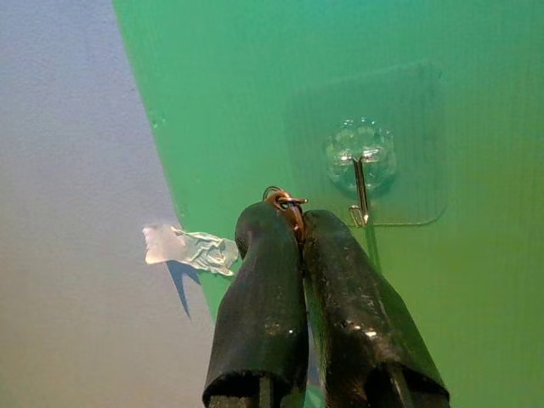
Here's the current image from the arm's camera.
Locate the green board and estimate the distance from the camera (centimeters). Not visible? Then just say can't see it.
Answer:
(442, 280), 13 centimeters
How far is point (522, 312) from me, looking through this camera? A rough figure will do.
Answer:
~13 centimeters
